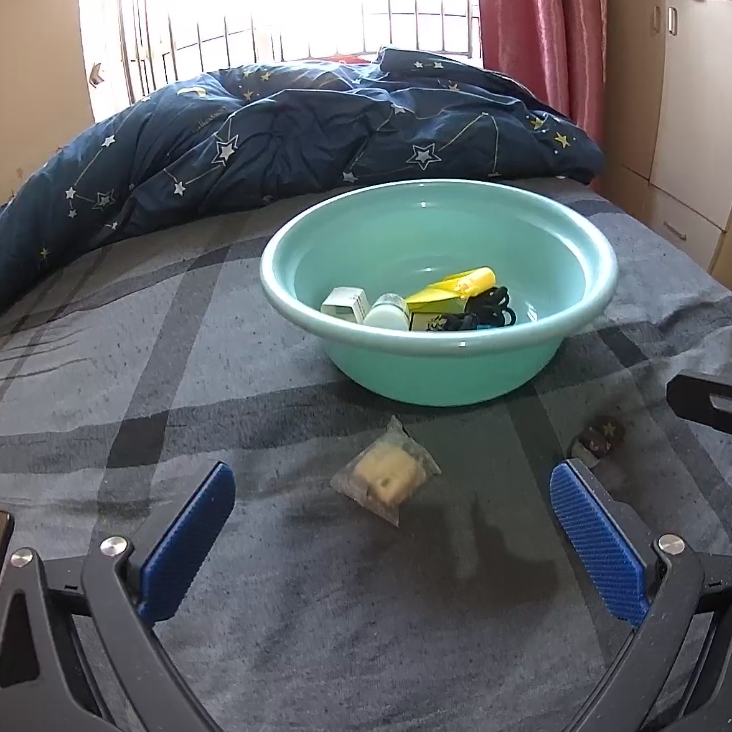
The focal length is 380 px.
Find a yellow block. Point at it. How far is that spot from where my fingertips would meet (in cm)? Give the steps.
Where the fingertips would meet: pixel (388, 452), depth ≈ 13.1 cm
Yellow block: pixel (387, 474), depth ≈ 21.4 cm
Forward = object depth − fingertip depth = 21.4 − 13.1 = 8.3 cm
Right of the fingertips ≈ -0.1 cm
Down from the fingertips ≈ 3.5 cm
Straight-line distance = √(forward² + right² + down²) = √(8.3² + (-0.1)² + 3.5²) = 9.0 cm
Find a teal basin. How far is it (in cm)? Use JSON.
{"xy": [458, 371], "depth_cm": 21.9}
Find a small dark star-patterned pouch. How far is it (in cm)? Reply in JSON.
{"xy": [602, 437], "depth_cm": 22.2}
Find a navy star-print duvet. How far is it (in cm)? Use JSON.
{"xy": [272, 141], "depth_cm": 54.8}
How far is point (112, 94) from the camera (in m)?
0.912
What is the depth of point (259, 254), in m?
0.462
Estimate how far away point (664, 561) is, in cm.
5.7
